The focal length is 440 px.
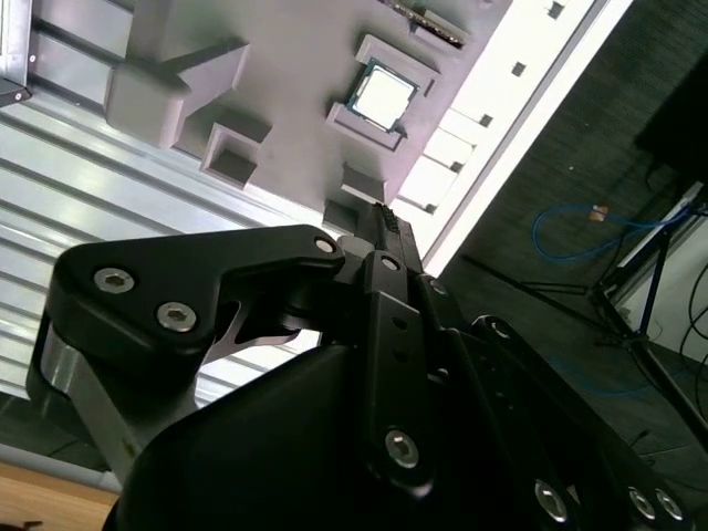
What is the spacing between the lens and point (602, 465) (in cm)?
8.7

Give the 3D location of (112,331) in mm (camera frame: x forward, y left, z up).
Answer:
(70, 39, -11)

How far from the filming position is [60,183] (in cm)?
36.2

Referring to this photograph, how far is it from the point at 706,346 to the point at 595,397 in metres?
0.45

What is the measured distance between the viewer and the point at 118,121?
18.7cm

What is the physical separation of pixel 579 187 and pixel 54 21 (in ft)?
4.17

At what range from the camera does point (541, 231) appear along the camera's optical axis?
1319 millimetres

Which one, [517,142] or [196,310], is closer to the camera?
[196,310]

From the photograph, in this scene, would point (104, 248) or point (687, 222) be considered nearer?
point (104, 248)

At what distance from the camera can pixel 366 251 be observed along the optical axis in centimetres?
14.0

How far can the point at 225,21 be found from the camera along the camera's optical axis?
289 millimetres

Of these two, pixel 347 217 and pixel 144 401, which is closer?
pixel 144 401

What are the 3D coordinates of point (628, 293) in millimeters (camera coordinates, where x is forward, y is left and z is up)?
(1249, -794, -92)

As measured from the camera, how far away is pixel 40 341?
0.08 m

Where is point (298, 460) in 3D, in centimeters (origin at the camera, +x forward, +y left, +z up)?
(6.4, 0.8, -2.9)

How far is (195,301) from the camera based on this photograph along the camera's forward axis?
81 millimetres

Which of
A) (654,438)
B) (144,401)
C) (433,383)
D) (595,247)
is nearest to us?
(144,401)

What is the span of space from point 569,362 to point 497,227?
2.117 ft

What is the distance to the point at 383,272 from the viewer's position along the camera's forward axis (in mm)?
118

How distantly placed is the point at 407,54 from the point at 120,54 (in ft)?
0.67

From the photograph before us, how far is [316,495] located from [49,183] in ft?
1.32

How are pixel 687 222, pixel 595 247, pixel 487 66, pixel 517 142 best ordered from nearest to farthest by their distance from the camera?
pixel 487 66 → pixel 517 142 → pixel 687 222 → pixel 595 247
